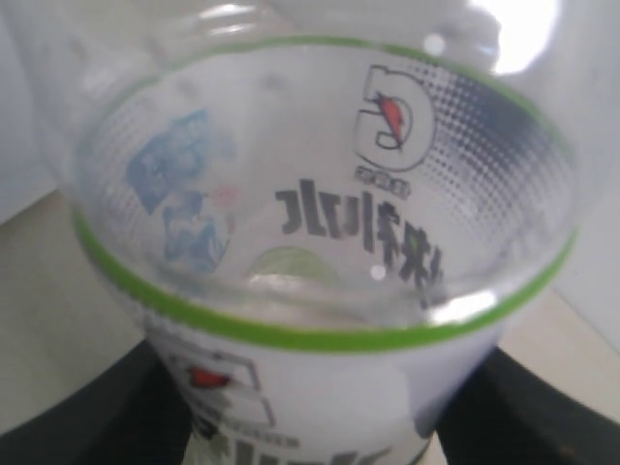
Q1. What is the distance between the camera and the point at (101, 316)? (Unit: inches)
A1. Its depth is about 7.3 in.

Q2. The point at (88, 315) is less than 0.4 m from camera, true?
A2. yep

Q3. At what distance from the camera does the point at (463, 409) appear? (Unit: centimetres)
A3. The depth is 9.5 cm.

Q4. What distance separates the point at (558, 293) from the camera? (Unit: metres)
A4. 0.403 m.

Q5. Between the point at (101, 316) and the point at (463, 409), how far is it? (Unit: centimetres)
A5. Somewhere around 14.3 cm.

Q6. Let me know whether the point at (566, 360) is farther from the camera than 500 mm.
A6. nope

